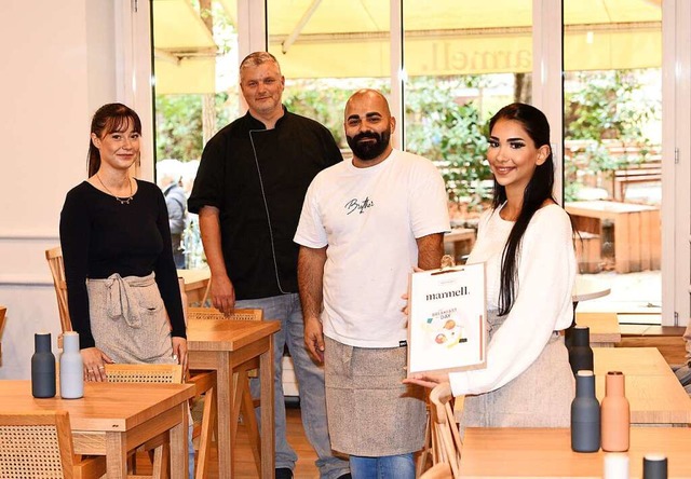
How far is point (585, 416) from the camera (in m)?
2.664
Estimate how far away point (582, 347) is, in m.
3.395
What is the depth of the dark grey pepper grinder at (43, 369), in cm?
355.1
